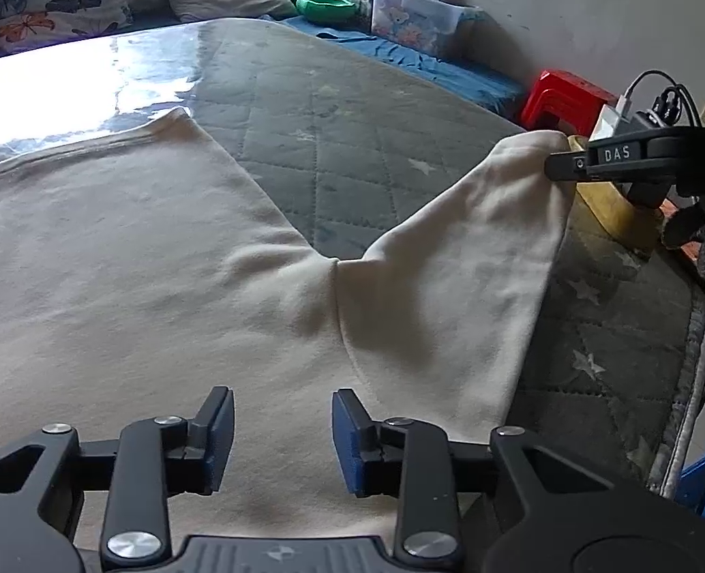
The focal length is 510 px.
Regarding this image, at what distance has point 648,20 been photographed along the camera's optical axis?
157.2cm

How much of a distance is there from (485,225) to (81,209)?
9.49 inches

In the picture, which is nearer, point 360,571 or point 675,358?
point 360,571

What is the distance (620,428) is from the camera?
0.231 m

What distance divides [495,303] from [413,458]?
0.194 m

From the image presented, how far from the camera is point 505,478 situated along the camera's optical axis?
3.23 inches

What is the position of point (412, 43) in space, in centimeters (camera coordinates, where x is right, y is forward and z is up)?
(28.5, 201.6, 103.7)

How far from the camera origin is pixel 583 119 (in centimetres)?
165.7

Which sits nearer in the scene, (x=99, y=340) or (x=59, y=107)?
(x=99, y=340)

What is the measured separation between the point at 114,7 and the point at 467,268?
1.995 metres

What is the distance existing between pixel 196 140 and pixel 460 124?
0.286 m

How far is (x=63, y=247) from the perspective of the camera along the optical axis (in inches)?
9.16

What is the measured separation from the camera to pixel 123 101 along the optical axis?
0.390 m

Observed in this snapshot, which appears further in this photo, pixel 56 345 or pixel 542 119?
pixel 542 119

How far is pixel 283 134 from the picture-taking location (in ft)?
1.280

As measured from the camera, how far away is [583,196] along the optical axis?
1.427 ft

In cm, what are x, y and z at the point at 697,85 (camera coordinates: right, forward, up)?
(139.7, 155.5, 76.5)

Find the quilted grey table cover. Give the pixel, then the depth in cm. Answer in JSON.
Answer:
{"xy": [335, 116], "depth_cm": 43.7}
